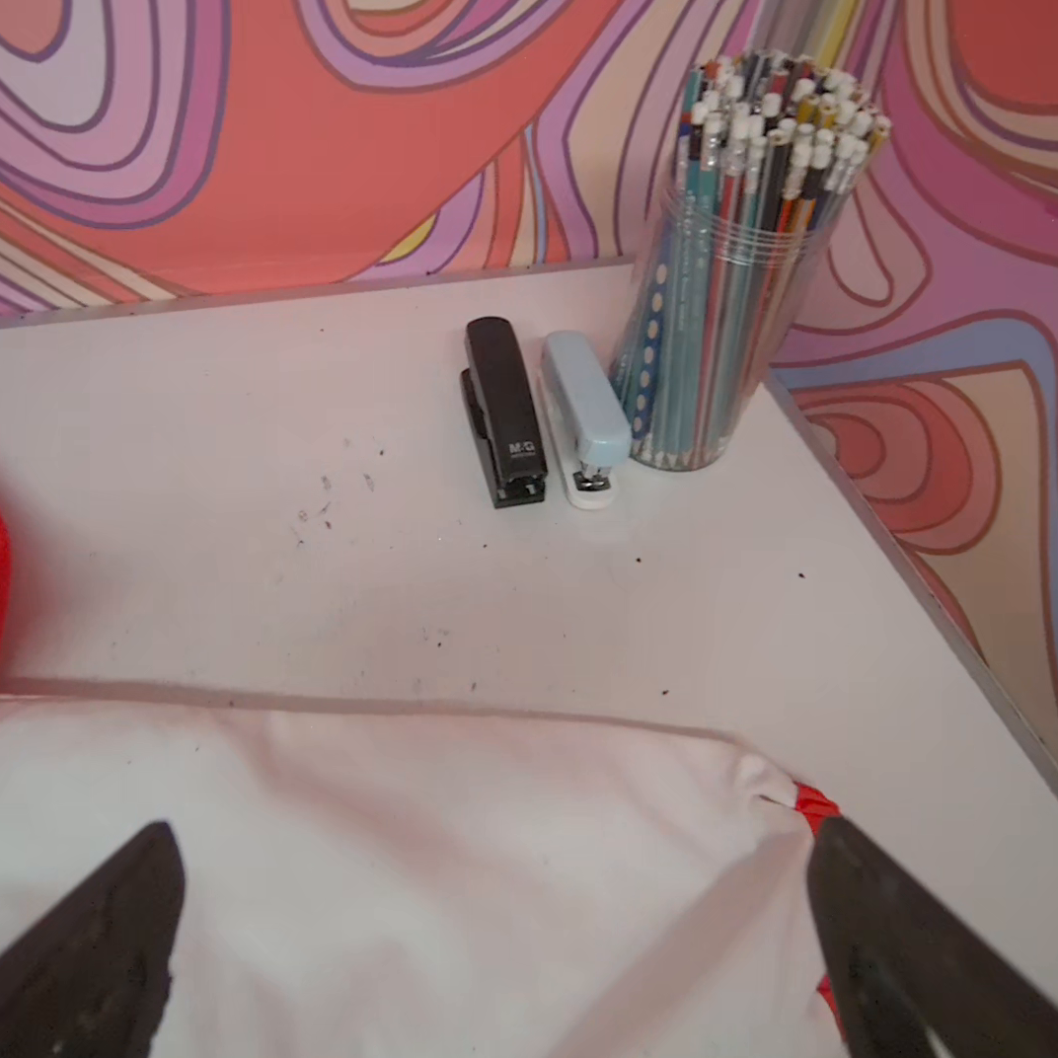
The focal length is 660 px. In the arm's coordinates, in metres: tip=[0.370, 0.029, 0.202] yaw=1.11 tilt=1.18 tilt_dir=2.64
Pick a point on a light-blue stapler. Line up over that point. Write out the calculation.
Light-blue stapler: pixel (583, 424)
Spot straight below the gripper: (460, 1004)
Gap right in the picture ≈ 0.051 m
Gap up in the picture ≈ 0.233 m
Picture right, in the arm's axes = (cos(yaw), sin(yaw)) = (cos(1.11), sin(1.11)) = (0.445, 0.896)
Picture up, in the arm's axes = (-sin(yaw), cos(yaw)) = (-0.896, 0.445)
Move = gap right * picture right + gap up * picture up = 0.051 * (0.445, 0.896) + 0.233 * (-0.896, 0.445) = (-0.186, 0.149) m
Goal = tip + move = (0.370, 0.029) + (-0.186, 0.149) = (0.184, 0.178) m
Distance to move = sqrt((-0.186)^2 + 0.149^2) = 0.238 m
Lined up to begin with (within 0.02 m)? 0.238 >= 0.02, so no
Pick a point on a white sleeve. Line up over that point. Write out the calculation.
White sleeve: pixel (405, 811)
Spot straight below the gripper: (460, 1004)
Gap right in the picture ≈ -0.026 m
Gap up in the picture ≈ 0.060 m
Picture right, in the arm's axes = (cos(yaw), sin(yaw)) = (cos(1.11), sin(1.11)) = (0.445, 0.896)
Picture up, in the arm's axes = (-sin(yaw), cos(yaw)) = (-0.896, 0.445)
Move = gap right * picture right + gap up * picture up = -0.026 * (0.445, 0.896) + 0.060 * (-0.896, 0.445) = (-0.065, 0.003) m
Goal = tip + move = (0.370, 0.029) + (-0.065, 0.003) = (0.305, 0.032) m
Distance to move = sqrt((-0.065)^2 + 0.003^2) = 0.065 m
Lined up to begin with (within 0.02 m)? 0.065 >= 0.02, so no
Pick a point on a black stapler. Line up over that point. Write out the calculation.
Black stapler: pixel (504, 419)
Spot straight below the gripper: (460, 1004)
Gap right in the picture ≈ 0.009 m
Gap up in the picture ≈ 0.239 m
Picture right, in the arm's axes = (cos(yaw), sin(yaw)) = (cos(1.11), sin(1.11)) = (0.445, 0.896)
Picture up, in the arm's axes = (-sin(yaw), cos(yaw)) = (-0.896, 0.445)
Move = gap right * picture right + gap up * picture up = 0.009 * (0.445, 0.896) + 0.239 * (-0.896, 0.445) = (-0.210, 0.114) m
Goal = tip + move = (0.370, 0.029) + (-0.210, 0.114) = (0.160, 0.143) m
Distance to move = sqrt((-0.210)^2 + 0.114^2) = 0.239 m
Lined up to begin with (within 0.02 m)? 0.239 >= 0.02, so no
